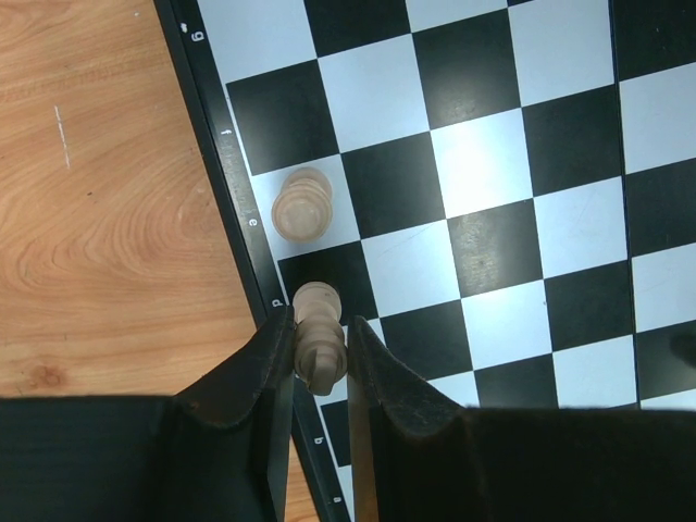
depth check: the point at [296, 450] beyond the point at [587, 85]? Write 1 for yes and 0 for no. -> 1
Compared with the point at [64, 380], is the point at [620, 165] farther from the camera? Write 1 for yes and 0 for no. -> 0
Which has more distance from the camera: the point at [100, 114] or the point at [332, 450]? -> point at [332, 450]
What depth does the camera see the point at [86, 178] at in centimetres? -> 17.6
